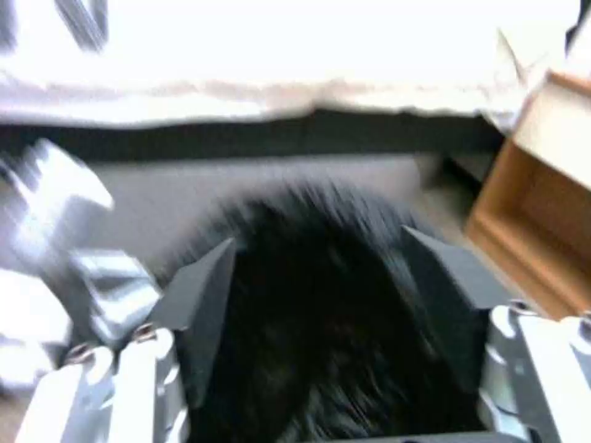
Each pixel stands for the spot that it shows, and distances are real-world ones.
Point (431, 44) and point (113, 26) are 0.565 meters apart.
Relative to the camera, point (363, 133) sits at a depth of 0.728 meters.
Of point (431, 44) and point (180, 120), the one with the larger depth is point (431, 44).
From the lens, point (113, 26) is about 0.351 meters away.
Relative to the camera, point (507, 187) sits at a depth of 1.012 meters.
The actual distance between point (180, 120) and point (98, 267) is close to 0.345 meters.
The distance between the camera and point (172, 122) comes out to 0.502 meters.
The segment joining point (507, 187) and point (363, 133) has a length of 0.624 meters.
